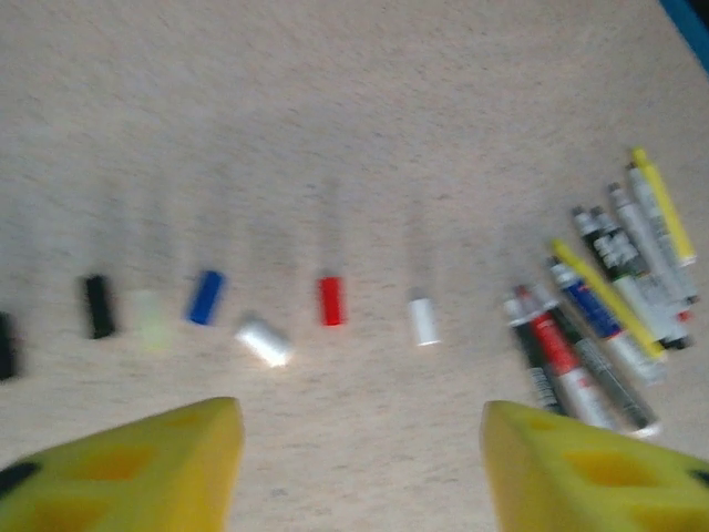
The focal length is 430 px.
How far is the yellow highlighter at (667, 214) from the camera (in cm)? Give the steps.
True size ≈ 12.0 cm
Edges: (637, 148), (690, 262)
Apparent size = √((690 − 637)² + (262 − 148)²) = 126 px
Depth = focal length × true size ÷ apparent size = 430 × 12.0 ÷ 126 = 41.0 cm
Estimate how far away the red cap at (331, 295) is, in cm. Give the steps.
True size ≈ 3.2 cm
Edges: (330, 277), (333, 324)
Apparent size = √((333 − 330)² + (324 − 277)²) = 47 px
Depth = focal length × true size ÷ apparent size = 430 × 3.2 ÷ 47 = 29.3 cm
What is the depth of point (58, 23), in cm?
32.2
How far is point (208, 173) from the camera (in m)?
0.31
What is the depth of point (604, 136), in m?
0.42
